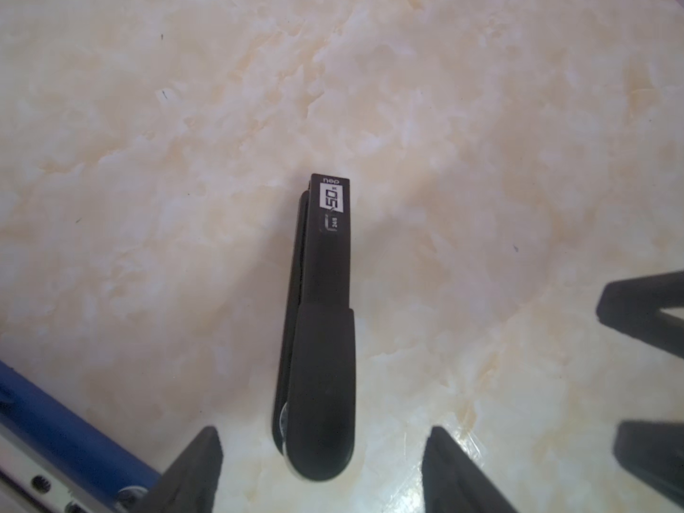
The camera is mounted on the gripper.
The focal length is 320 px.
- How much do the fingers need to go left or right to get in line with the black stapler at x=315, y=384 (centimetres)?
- 0.1 centimeters left
